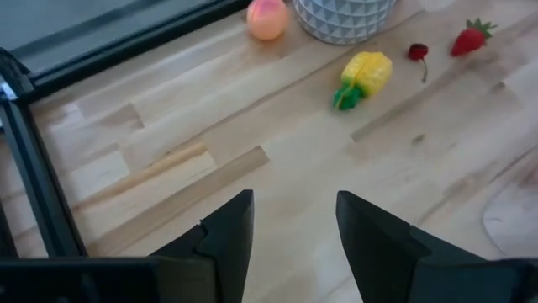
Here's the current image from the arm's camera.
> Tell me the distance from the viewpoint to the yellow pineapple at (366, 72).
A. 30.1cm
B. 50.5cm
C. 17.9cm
A
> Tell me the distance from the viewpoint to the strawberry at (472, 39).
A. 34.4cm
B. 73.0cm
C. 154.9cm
A
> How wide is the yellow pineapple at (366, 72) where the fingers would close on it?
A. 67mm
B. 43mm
B
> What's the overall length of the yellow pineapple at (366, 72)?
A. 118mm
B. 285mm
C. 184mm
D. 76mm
D
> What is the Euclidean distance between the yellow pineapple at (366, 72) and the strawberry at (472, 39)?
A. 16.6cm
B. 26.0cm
A
